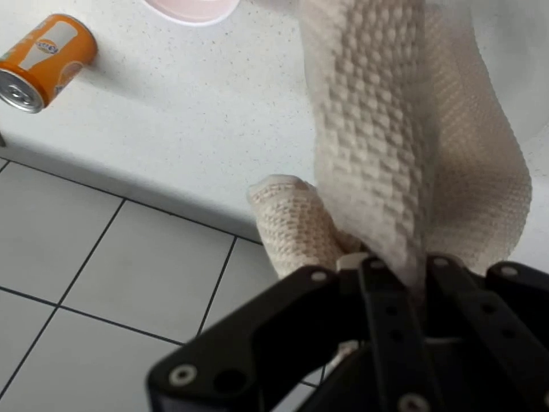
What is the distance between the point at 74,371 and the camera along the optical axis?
1.957 feet

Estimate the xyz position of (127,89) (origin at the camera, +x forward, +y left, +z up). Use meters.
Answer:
(0.548, 0.184, 0.147)

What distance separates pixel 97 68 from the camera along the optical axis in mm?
536

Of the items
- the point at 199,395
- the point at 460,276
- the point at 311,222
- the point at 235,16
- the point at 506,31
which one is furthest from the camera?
the point at 235,16

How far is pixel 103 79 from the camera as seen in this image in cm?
54.9

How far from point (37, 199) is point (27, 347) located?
0.25 meters

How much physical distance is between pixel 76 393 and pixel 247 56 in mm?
488

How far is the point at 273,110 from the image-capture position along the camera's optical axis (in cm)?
49.9

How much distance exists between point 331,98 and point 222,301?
1.957ft

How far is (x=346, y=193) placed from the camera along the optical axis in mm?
129

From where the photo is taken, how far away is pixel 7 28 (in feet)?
1.74

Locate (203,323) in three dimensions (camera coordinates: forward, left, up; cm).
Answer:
(66.0, 10.9, -18.2)

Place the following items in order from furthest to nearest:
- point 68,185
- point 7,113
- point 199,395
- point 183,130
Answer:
1. point 68,185
2. point 7,113
3. point 183,130
4. point 199,395

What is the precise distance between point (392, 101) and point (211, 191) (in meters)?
0.56

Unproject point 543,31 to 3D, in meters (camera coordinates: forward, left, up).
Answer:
(0.324, -0.218, 0.142)

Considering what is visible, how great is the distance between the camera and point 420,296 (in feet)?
0.40

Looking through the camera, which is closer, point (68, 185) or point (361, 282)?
point (361, 282)

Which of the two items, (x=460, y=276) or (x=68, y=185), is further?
(x=68, y=185)

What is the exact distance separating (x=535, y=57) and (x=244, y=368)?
1.219 ft

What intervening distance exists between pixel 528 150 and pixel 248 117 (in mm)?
321

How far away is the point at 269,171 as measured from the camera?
58.9 centimetres

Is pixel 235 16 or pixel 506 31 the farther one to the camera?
pixel 235 16

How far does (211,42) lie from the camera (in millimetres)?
452
